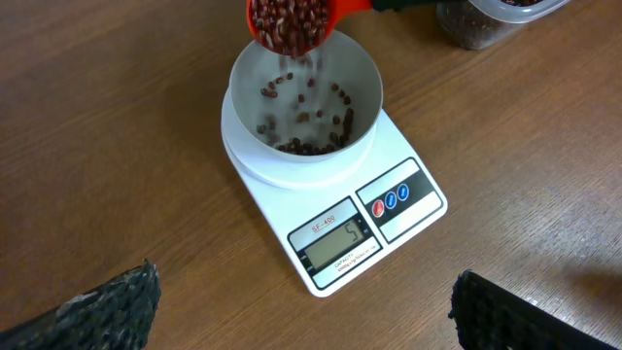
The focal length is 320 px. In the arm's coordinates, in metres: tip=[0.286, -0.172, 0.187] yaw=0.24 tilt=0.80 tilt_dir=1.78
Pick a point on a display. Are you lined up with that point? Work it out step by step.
Display: pixel (340, 239)
Spot straight below the gripper: (302, 288)
Error right in the image ≈ 0.033 m
Error up in the image ≈ 0.040 m
Image right, in the arm's axes = (cos(yaw), sin(yaw)) = (cos(0.24), sin(0.24)) = (0.971, 0.238)
Image up, in the arm's axes = (-sin(yaw), cos(yaw)) = (-0.238, 0.971)
Move = error right × image right + error up × image up = 0.033 × (0.971, 0.238) + 0.040 × (-0.238, 0.971) = (0.023, 0.047) m
Target = tip + move = (0.286, -0.172) + (0.023, 0.047) = (0.309, -0.125) m
Length of the move = √(0.023² + 0.047²) = 0.052 m
Lined up (within 0.02 m)? 0.052 ≥ 0.02, so no
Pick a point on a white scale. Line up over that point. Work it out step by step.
White scale: pixel (348, 204)
Spot straight below the gripper: (302, 288)
Error right in the image ≈ 0.040 m
Error up in the image ≈ 0.071 m
Image right, in the arm's axes = (cos(yaw), sin(yaw)) = (cos(0.24), sin(0.24)) = (0.971, 0.238)
Image up, in the arm's axes = (-sin(yaw), cos(yaw)) = (-0.238, 0.971)
Move = error right × image right + error up × image up = 0.040 × (0.971, 0.238) + 0.071 × (-0.238, 0.971) = (0.022, 0.078) m
Target = tip + move = (0.286, -0.172) + (0.022, 0.078) = (0.308, -0.094) m
Length of the move = √(0.022² + 0.078²) = 0.081 m
Already lined up (within 0.02 m)? 0.081 ≥ 0.02, so no
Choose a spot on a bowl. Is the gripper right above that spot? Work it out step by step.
Bowl: pixel (342, 64)
Spot straight below the gripper: (302, 288)
Error right in the image ≈ 0.031 m
Error up in the image ≈ 0.187 m
Image right, in the arm's axes = (cos(yaw), sin(yaw)) = (cos(0.24), sin(0.24)) = (0.971, 0.238)
Image up, in the arm's axes = (-sin(yaw), cos(yaw)) = (-0.238, 0.971)
Move = error right × image right + error up × image up = 0.031 × (0.971, 0.238) + 0.187 × (-0.238, 0.971) = (-0.014, 0.189) m
Target = tip + move = (0.286, -0.172) + (-0.014, 0.189) = (0.272, 0.017) m
Length of the move = √((-0.014)² + 0.189²) = 0.190 m
Lined up (within 0.02 m)? 0.190 ≥ 0.02, so no
